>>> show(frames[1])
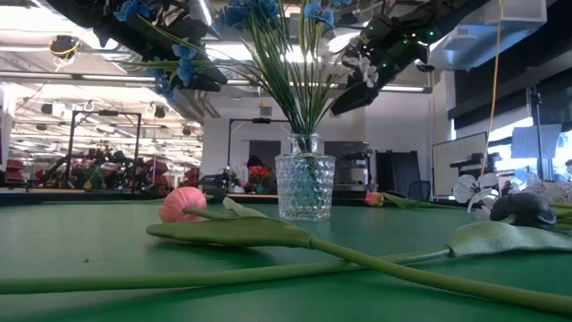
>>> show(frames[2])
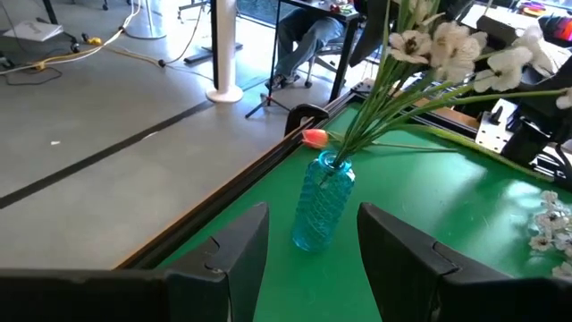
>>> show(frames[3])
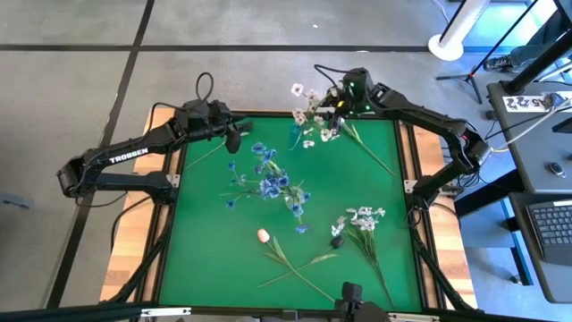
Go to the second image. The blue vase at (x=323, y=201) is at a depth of 31.2 cm.
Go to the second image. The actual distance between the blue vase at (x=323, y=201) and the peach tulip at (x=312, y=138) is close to 22.6 cm.
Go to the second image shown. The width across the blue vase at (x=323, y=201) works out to 5.2 cm.
